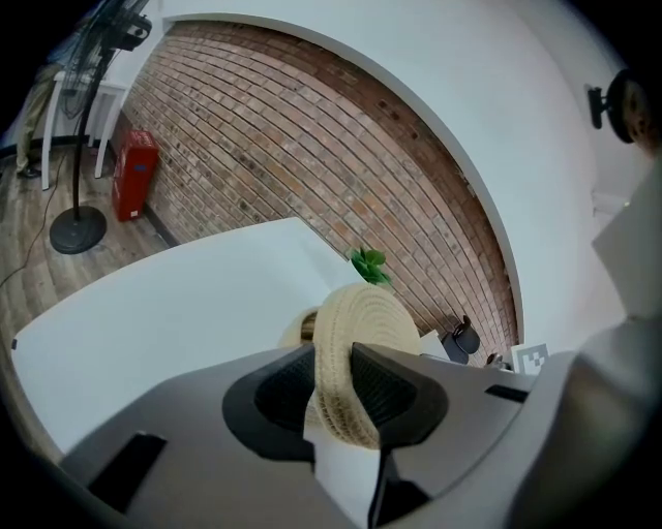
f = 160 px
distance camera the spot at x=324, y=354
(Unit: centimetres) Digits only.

9.9

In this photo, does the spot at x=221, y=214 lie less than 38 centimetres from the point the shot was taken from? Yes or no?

No

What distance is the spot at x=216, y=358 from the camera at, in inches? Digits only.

5.2

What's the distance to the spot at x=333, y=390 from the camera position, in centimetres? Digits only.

8.8

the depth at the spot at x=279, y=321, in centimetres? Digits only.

23.6

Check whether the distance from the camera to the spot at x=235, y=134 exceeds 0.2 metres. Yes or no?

Yes

